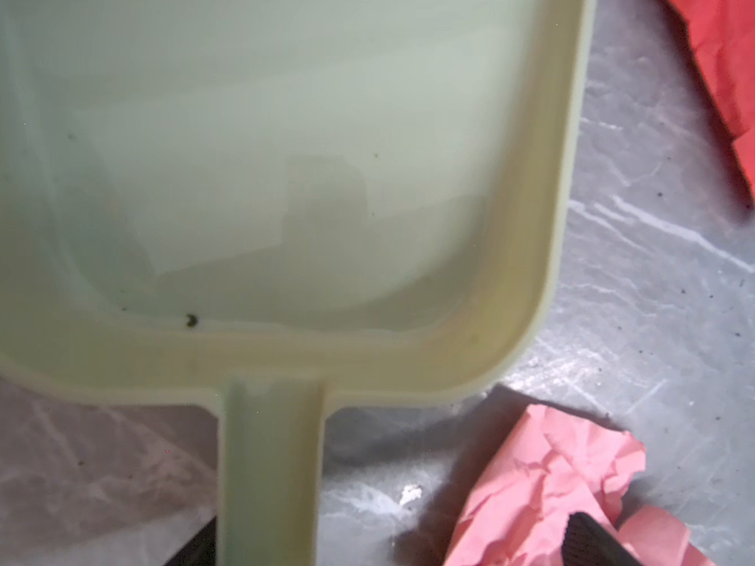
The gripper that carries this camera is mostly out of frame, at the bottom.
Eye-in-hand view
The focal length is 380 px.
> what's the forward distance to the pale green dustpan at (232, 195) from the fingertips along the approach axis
0.034 meters
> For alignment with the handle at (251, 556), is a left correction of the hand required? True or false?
true
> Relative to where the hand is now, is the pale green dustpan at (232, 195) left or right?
left
